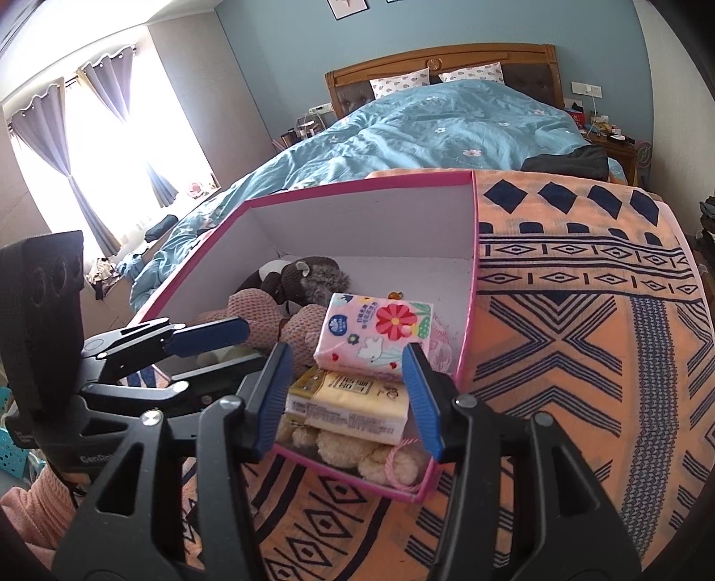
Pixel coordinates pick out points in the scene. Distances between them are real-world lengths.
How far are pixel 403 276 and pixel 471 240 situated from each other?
0.08 metres

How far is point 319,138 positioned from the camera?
125.0cm

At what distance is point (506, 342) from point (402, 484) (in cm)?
14.1

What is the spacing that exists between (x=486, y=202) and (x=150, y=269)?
1060mm

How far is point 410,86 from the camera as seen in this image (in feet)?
4.21

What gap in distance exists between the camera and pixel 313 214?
0.30m

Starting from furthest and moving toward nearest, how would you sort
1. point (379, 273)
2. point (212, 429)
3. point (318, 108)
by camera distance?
1. point (318, 108)
2. point (379, 273)
3. point (212, 429)

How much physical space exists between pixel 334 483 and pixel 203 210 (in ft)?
3.92

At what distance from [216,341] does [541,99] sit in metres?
1.73

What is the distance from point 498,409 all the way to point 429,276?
0.15 metres

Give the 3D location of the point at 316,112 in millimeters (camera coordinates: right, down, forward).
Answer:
(-254, -1413, 1990)

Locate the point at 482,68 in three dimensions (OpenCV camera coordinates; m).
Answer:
(0.725, -1.144, 1.007)

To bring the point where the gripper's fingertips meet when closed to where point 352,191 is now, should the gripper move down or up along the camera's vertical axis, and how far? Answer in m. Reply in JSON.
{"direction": "up", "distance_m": 0.126}

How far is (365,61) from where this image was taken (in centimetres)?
146.7

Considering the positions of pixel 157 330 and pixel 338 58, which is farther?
pixel 338 58

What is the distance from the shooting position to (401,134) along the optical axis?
0.90 metres

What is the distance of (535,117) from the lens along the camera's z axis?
2.387ft

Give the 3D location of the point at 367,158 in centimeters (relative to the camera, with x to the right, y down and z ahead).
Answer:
(6.6, -39.8, 82.7)

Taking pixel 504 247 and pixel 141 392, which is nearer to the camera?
pixel 141 392

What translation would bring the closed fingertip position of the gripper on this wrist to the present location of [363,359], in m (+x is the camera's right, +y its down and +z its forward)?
(0.009, 0.010, 0.034)

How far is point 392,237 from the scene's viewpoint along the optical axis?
28.6cm

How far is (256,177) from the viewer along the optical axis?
1.12 meters

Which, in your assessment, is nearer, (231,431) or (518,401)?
(231,431)

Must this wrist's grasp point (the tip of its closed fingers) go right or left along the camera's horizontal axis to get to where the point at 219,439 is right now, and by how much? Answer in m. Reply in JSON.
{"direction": "left", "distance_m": 0.035}

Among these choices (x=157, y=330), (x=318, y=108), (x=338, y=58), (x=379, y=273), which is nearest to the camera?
(x=157, y=330)

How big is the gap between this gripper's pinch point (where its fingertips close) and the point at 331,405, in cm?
3.9

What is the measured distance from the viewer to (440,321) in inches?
9.05
